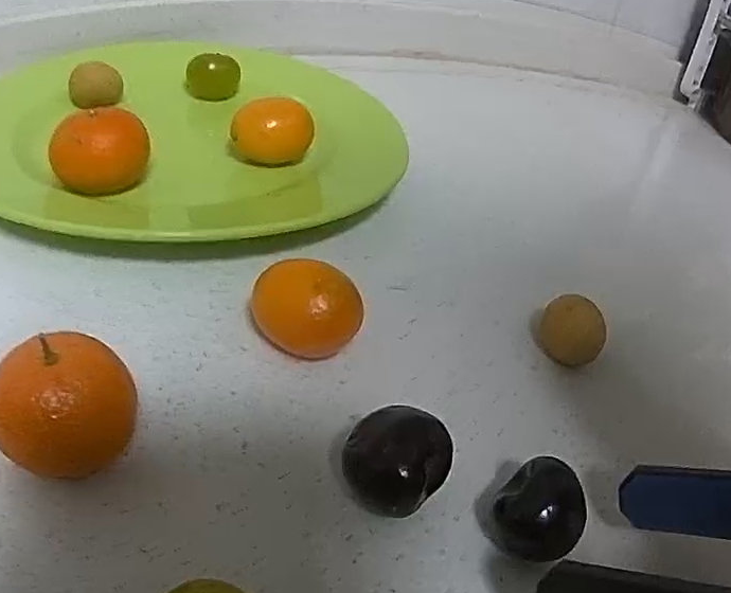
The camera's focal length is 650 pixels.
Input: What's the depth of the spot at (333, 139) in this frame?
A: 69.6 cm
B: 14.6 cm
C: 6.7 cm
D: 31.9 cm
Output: D: 31.9 cm
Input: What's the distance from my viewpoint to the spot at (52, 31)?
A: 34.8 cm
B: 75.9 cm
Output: A: 34.8 cm
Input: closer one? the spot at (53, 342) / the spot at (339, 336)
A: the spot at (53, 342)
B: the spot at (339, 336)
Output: A: the spot at (53, 342)
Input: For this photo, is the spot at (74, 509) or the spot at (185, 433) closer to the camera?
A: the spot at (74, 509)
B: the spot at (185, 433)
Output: A: the spot at (74, 509)
